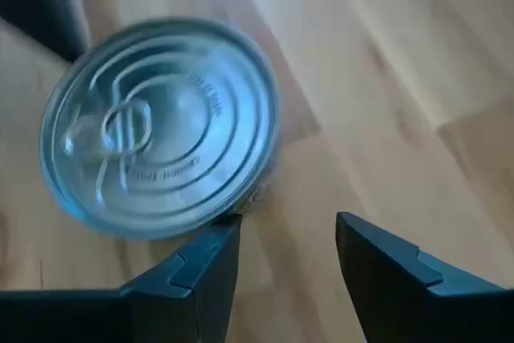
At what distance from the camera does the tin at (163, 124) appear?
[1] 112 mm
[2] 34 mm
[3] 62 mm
1
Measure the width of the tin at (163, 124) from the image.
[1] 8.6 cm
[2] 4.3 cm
1
